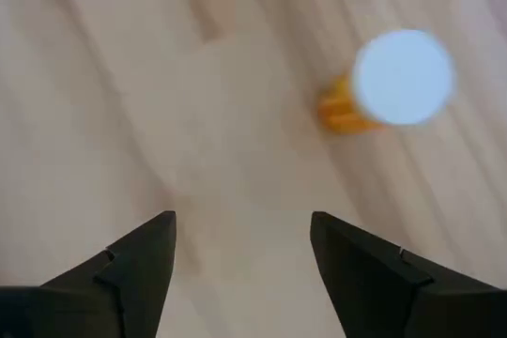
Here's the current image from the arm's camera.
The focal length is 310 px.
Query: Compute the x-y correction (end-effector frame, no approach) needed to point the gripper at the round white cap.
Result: right: 72 mm, up: 49 mm
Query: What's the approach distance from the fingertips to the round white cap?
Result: 46 mm
